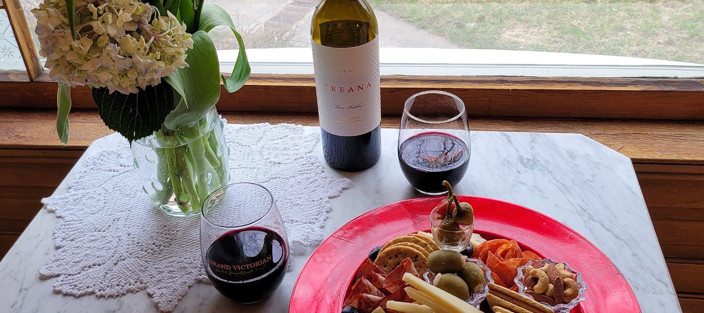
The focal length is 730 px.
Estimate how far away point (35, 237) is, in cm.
79.8
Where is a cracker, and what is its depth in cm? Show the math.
Location: (399, 256)
Edges: (377, 257), (427, 260)
Size in the image = √((427 - 377)² + (260 - 257)²) = 50 px
True size ≈ 4.9 cm
Distance = focal length · true size / size in the image = 730 · 4.9 / 50 = 71.5 cm
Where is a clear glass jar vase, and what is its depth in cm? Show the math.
Location: (183, 164)
Edges: (149, 197), (224, 123)
Size in the image = √((224 - 149)² + (197 - 123)²) = 105 px
True size ≈ 11.2 cm
Distance = focal length · true size / size in the image = 730 · 11.2 / 105 = 77.9 cm
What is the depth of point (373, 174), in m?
0.883
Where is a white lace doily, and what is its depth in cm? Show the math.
Location: (163, 242)
Edges: (41, 269), (349, 181)
Size in the image = √((349 - 41)² + (269 - 181)²) = 320 px
True size ≈ 36.0 cm
Distance = focal length · true size / size in the image = 730 · 36.0 / 320 = 82.1 cm
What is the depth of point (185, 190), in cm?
78.9
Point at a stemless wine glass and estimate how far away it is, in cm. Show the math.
Location: (243, 242)
Edges: (236, 183), (253, 302)
Size in the image = √((253 - 236)² + (302 - 183)²) = 120 px
True size ≈ 10.9 cm
Distance = focal length · true size / size in the image = 730 · 10.9 / 120 = 66.3 cm
